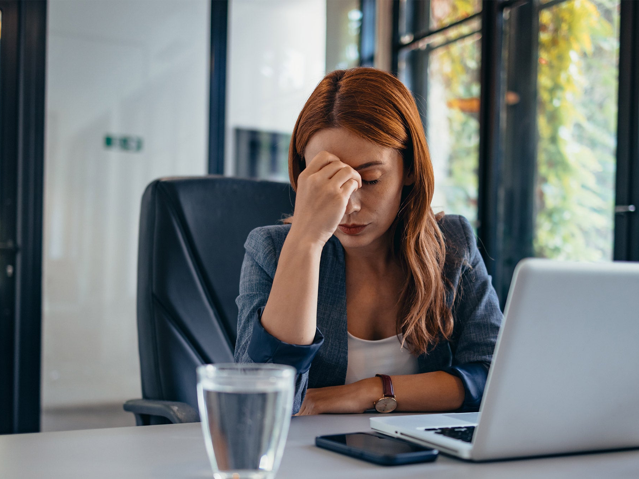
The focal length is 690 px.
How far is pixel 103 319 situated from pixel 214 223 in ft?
7.63

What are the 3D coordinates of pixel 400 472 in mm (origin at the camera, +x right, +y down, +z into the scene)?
(73, 208, 614)

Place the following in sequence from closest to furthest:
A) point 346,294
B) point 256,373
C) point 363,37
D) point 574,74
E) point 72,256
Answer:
1. point 256,373
2. point 346,294
3. point 574,74
4. point 72,256
5. point 363,37

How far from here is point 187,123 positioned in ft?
12.4

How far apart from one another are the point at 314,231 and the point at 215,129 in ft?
9.59

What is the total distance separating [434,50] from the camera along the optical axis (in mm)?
3835

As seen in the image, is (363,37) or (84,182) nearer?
(84,182)

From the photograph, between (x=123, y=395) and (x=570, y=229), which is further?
(x=123, y=395)

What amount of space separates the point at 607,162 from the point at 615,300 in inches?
89.0

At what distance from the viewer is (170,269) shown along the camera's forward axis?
1.36 meters

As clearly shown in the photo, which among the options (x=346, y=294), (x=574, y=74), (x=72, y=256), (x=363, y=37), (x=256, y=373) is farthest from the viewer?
(x=363, y=37)

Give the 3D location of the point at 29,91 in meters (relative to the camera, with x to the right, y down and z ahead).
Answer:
(-1.38, -0.71, 3.33)

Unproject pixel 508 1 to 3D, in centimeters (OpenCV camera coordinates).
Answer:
(90, -113, 326)

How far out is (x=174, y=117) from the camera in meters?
3.75

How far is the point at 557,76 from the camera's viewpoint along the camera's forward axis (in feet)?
9.77

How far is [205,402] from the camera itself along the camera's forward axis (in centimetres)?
51

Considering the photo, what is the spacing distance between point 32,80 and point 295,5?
1.56 metres

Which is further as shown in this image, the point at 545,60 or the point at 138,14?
the point at 138,14

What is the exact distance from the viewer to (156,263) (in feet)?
4.43

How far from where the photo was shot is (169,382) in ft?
4.23

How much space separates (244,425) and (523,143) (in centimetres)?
293

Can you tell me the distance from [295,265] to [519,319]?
49cm

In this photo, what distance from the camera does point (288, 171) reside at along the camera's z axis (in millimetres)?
1339
